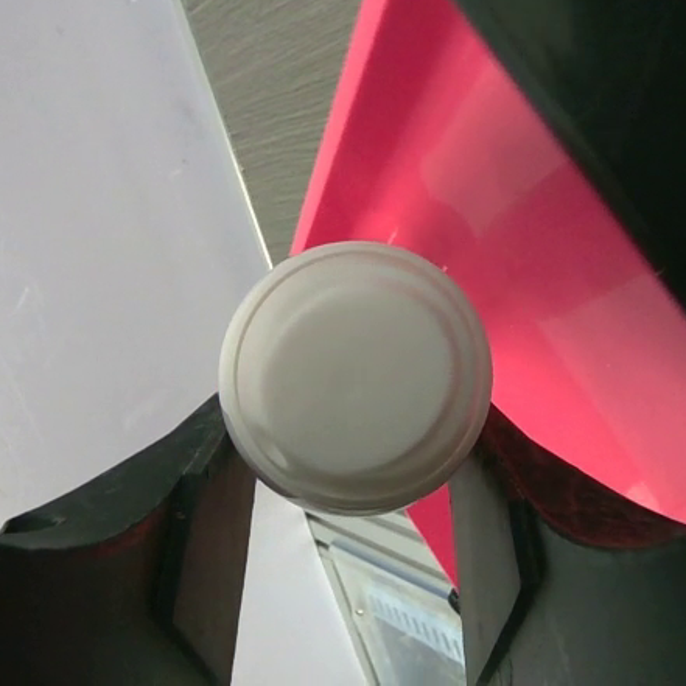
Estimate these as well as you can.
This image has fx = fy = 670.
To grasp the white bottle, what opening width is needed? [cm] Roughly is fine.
4
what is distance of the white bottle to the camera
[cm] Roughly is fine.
10
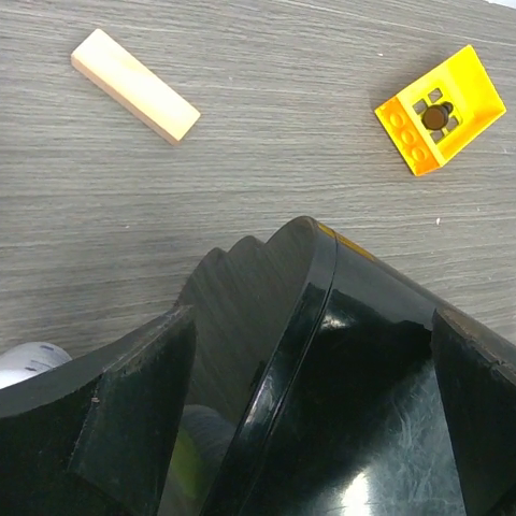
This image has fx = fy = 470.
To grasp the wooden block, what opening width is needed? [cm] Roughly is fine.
3
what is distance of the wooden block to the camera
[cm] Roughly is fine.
28
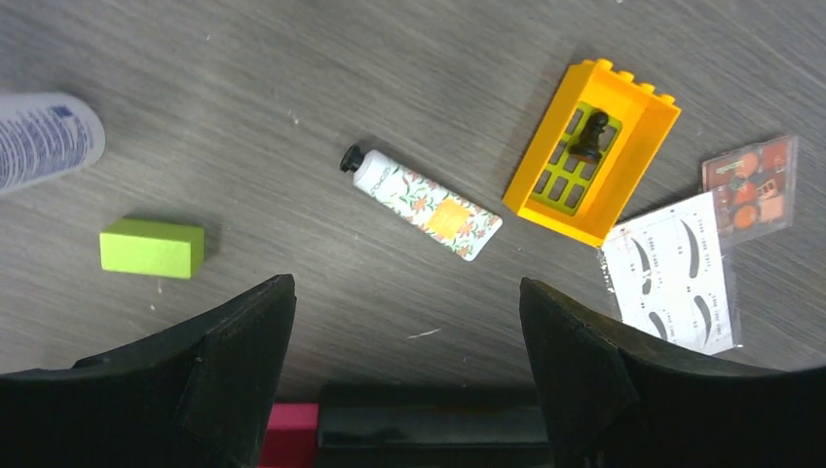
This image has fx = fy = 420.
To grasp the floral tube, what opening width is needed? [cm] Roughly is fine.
3
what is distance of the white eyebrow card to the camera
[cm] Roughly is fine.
32
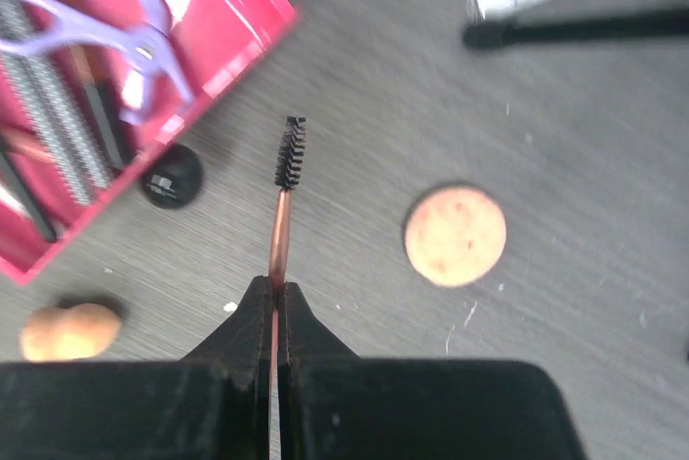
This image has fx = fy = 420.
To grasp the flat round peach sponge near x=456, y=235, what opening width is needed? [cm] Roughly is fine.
6
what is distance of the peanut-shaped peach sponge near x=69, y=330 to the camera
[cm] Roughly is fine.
25
